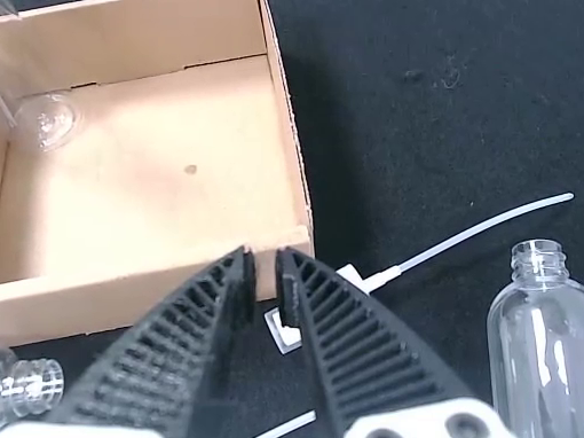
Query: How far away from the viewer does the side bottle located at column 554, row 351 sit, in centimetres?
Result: Approx. 17.4 centimetres
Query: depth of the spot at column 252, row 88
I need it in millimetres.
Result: Approx. 283 millimetres
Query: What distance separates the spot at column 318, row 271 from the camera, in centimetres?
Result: Approx. 12.1 centimetres
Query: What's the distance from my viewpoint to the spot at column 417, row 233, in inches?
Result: Approx. 9.3 inches
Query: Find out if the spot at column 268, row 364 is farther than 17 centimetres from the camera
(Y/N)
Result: Y
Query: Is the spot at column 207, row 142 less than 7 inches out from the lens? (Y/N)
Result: N
